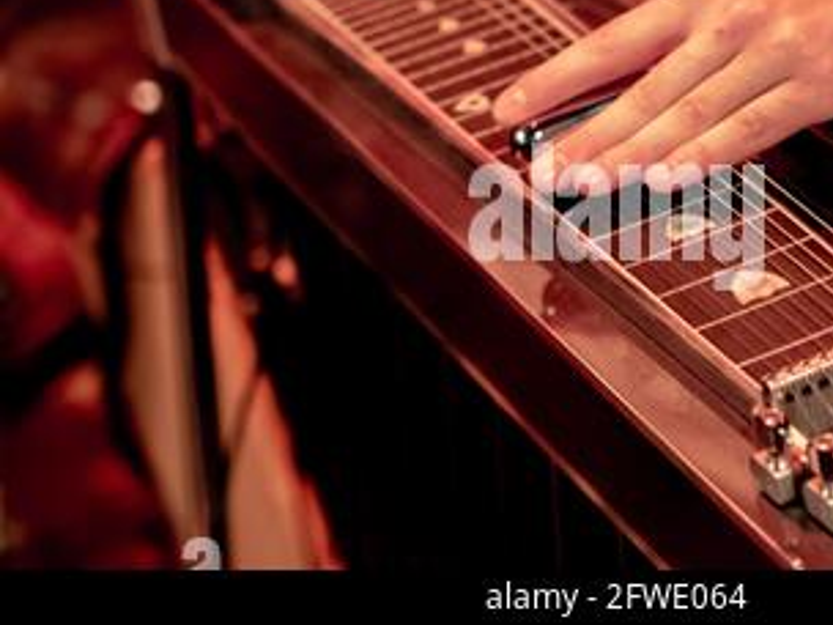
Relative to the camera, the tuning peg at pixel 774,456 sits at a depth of 115.7 cm.
